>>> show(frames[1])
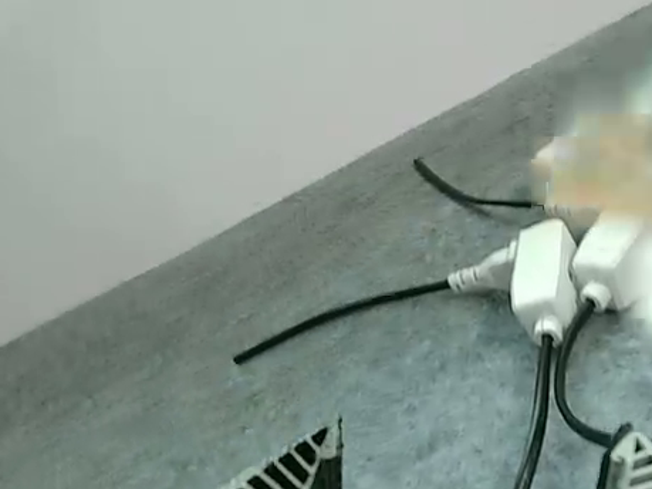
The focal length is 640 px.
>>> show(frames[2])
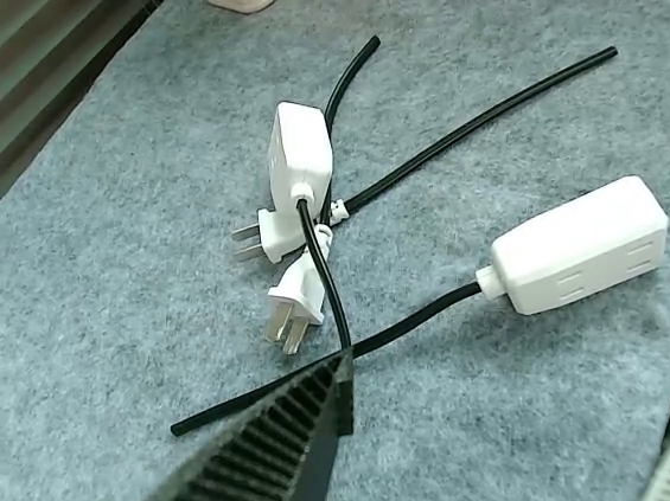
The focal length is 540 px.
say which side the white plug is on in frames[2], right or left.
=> right
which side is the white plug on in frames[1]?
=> right
